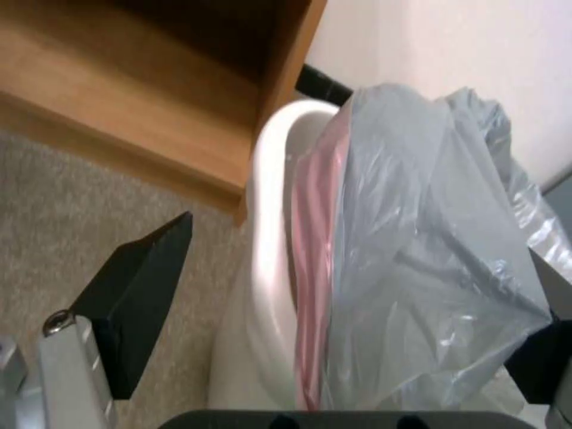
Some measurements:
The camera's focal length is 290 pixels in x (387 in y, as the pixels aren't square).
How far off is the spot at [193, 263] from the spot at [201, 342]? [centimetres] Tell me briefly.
Around 8.6 cm, point to point.
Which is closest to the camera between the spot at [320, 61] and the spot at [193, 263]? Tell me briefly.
It's the spot at [193, 263].
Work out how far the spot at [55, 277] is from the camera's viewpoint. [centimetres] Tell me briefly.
The camera is 34.5 cm from the spot at [55, 277].
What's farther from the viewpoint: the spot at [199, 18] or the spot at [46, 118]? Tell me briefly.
The spot at [199, 18] is the more distant one.
